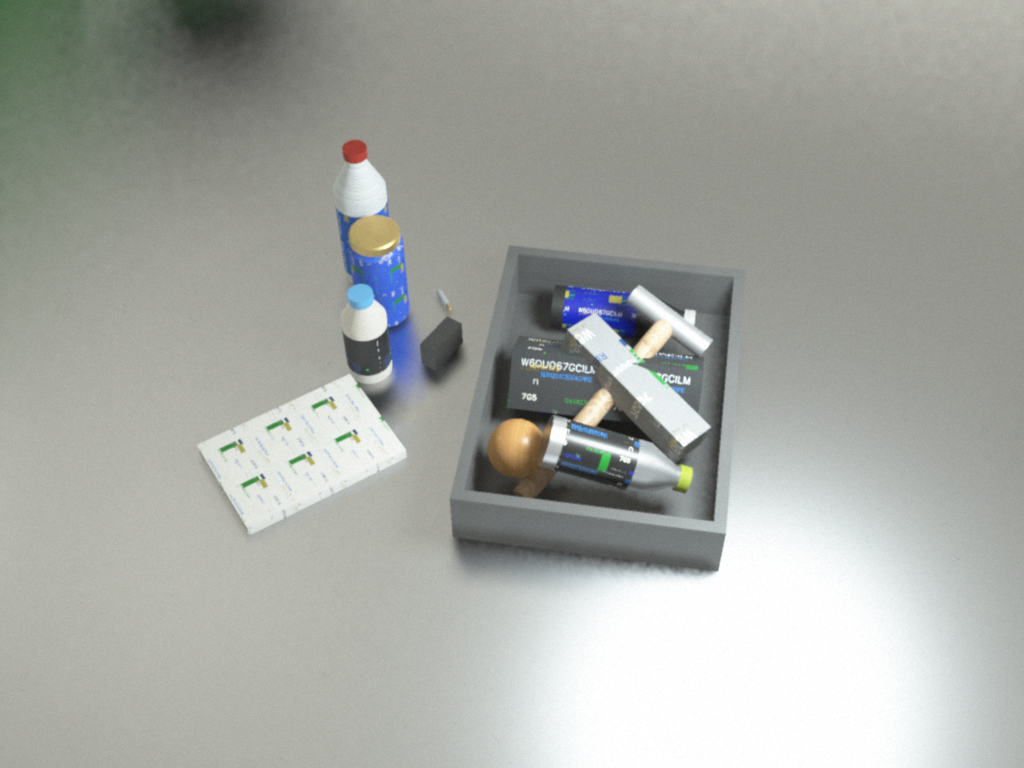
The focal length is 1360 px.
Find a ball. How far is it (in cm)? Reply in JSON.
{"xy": [515, 448], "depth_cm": 151.0}
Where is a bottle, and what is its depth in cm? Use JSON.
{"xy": [609, 458], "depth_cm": 147.4}
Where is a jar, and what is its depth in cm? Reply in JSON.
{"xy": [380, 264], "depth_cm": 165.8}
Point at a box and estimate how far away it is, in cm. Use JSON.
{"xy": [637, 388], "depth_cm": 155.7}
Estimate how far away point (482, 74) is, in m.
2.09
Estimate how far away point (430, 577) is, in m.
1.51
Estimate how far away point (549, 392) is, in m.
1.60
